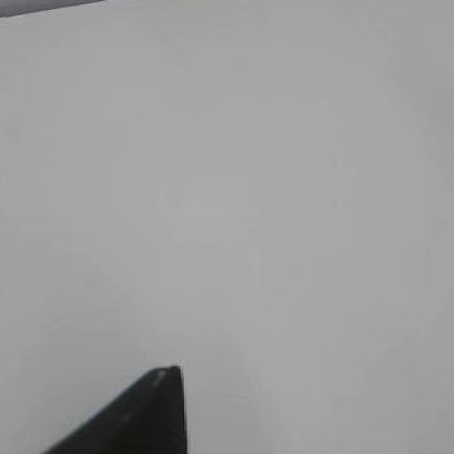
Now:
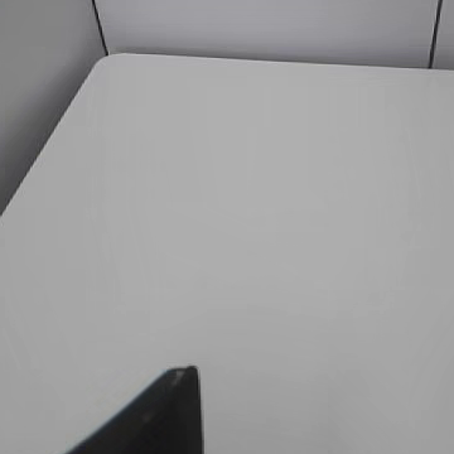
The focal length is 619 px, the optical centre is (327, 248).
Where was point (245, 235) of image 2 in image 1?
[34, 244]
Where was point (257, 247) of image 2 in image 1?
[53, 254]
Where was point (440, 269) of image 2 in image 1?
[258, 218]
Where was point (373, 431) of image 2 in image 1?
[237, 407]
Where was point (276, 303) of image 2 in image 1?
[94, 309]
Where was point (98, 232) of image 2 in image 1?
out of view
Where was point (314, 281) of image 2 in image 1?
[130, 272]
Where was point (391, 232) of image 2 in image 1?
[197, 195]
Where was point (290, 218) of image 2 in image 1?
[82, 211]
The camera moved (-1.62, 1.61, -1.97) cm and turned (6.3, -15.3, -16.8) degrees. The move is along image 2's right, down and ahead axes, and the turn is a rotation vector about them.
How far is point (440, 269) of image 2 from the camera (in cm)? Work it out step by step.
In image 1: (258, 218)
Lens distortion: small
Corrected for the turn = (258, 218) rotated by (-6.3, 15.3, 16.8) degrees = (424, 291)
Shift in y = 291 − 269 = 22 px
Pixels from centre = 291 − 248 = 43 px
Depth = (focal length × move down − pixels from centre × move ahead) ÷ shift = (619 × 1.61 − 43 × (-1.97)) ÷ 22 = (996.59 − (-84.71)) ÷ 22 = 1081.3 ÷ 22 = 49.1 cm
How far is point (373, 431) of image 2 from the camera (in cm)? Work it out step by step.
In image 1: (237, 407)
Lens distortion: small
Corrected for the turn = (237, 407) rotated by (-6.3, 15.3, 16.8) degrees = (348, 469)
Shift in y = 469 − 431 = 38 px
Pixels from centre = 469 − 248 = 221 px
Depth = (focal length × move down − pixels from centre × move ahead) ÷ shift = (619 × 1.61 − 221 × (-1.97)) ÷ 38 = (996.59 − (-435.37)) ÷ 38 = 1431.96 ÷ 38 = 37.7 cm
